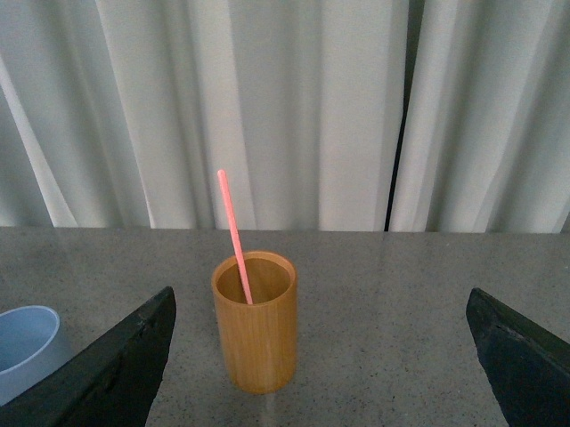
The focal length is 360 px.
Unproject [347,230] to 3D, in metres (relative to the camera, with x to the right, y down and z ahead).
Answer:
(0.114, 0.023, 0.649)

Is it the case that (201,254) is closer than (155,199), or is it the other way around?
(201,254)

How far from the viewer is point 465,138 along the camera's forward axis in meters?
0.579

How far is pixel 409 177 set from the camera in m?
0.589

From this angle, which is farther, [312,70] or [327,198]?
[327,198]

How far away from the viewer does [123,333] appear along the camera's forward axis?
79 millimetres

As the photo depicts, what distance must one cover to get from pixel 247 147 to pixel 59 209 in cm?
38.3

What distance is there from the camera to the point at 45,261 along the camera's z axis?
22.71 inches

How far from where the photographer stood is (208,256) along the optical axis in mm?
582

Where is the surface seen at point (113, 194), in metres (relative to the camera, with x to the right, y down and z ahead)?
(-0.336, -0.047, 0.690)

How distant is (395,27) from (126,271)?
53.1 cm

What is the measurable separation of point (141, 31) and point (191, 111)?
0.448 feet

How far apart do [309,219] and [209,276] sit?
0.742ft

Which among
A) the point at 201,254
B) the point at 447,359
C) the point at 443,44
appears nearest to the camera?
the point at 447,359

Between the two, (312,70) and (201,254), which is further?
(201,254)

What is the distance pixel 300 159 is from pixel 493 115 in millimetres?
307

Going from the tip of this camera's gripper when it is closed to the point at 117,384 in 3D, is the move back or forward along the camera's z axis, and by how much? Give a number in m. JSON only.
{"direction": "back", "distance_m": 0.028}

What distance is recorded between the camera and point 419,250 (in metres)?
0.589

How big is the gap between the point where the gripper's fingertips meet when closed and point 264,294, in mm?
298

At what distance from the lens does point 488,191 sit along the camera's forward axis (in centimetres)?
59.6

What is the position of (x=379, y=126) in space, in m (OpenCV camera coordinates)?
(0.144, -0.140, 0.543)

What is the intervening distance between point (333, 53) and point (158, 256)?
41.5cm

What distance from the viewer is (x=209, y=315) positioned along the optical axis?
0.468 meters

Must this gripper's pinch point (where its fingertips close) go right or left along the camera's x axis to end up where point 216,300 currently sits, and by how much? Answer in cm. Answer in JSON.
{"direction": "left", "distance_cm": 7.0}

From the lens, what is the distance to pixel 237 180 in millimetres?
600

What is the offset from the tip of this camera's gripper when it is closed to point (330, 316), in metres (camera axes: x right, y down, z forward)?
(0.051, 0.106, 0.363)

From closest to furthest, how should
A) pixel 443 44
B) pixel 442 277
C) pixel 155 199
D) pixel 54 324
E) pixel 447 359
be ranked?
1. pixel 54 324
2. pixel 447 359
3. pixel 443 44
4. pixel 442 277
5. pixel 155 199
